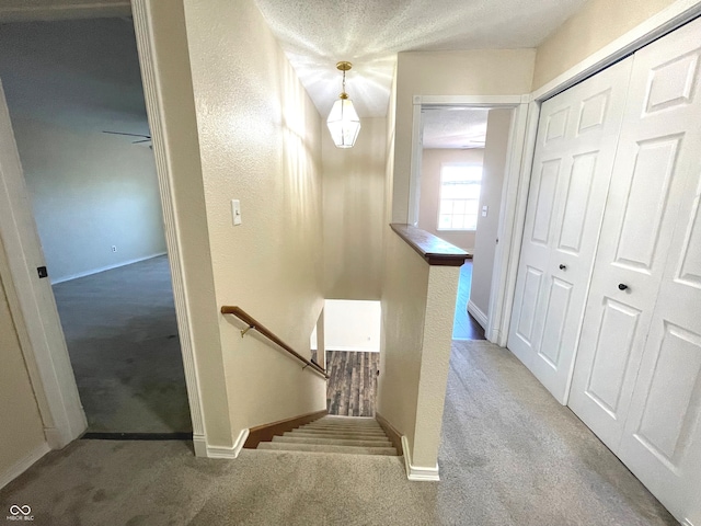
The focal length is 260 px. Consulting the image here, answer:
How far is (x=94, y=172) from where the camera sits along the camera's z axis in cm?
495

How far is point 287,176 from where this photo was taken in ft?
7.36

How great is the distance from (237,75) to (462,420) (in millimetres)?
2322

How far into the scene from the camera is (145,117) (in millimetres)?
4191

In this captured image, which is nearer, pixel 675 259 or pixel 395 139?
pixel 675 259

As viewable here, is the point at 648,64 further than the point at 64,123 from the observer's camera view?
No

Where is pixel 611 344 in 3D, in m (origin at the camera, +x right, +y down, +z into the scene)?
(1.40, 0.44, 1.38)

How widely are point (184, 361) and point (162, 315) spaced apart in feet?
8.20

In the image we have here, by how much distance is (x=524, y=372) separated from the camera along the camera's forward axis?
2.00m

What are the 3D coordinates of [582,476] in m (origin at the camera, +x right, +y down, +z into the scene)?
(1.13, 1.04, 1.26)

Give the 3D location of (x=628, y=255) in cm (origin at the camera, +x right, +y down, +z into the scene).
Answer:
(141, -4, 131)

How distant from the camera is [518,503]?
3.78ft

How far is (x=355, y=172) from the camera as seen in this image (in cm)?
401

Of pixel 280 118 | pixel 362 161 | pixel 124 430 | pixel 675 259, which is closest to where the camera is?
pixel 675 259

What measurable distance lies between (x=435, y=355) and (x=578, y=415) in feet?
4.20

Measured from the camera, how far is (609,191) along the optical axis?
1.41 m

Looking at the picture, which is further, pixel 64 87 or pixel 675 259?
pixel 64 87

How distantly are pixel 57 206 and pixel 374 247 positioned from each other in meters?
5.43

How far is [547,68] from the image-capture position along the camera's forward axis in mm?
1839

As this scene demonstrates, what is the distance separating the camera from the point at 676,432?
3.53 feet

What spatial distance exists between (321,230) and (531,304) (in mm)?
2894

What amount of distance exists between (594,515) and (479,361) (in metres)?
1.07

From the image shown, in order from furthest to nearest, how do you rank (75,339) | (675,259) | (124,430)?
1. (75,339)
2. (124,430)
3. (675,259)
